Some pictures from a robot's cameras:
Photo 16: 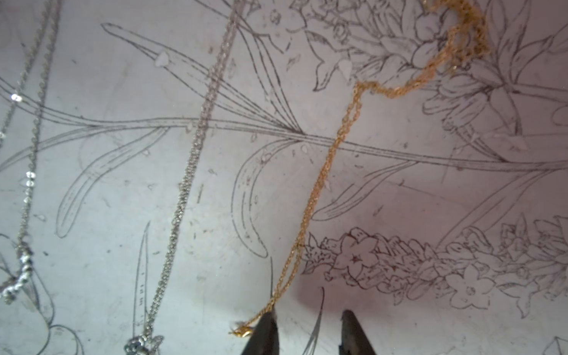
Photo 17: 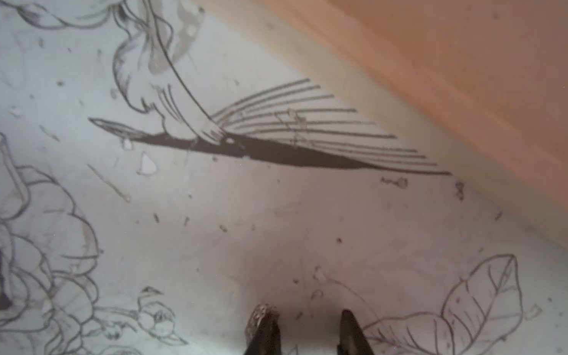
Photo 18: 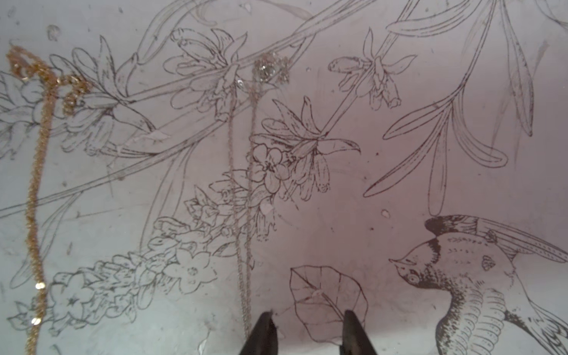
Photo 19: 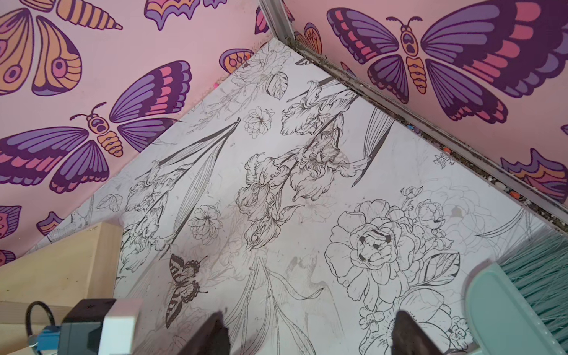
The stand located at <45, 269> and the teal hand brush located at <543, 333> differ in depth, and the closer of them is the teal hand brush.
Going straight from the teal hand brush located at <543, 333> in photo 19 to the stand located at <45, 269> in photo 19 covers 67.8 cm.
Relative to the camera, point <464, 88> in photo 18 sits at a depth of 13.1 cm.
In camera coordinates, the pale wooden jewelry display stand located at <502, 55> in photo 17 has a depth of 7.9 cm.
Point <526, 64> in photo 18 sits 13.2 cm from the camera.
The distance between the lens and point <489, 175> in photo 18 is 12.9 cm.
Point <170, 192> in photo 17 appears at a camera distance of 9.7 cm.
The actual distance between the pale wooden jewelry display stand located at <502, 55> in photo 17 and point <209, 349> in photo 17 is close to 14.4 cm.
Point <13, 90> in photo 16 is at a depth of 11.1 cm.
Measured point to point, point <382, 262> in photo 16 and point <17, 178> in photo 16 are 15.6 cm apart.
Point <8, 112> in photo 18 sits 12.6 cm from the camera.
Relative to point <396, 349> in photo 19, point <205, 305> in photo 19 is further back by 25.2 cm.
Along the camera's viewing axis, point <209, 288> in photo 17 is 10.0 cm out.
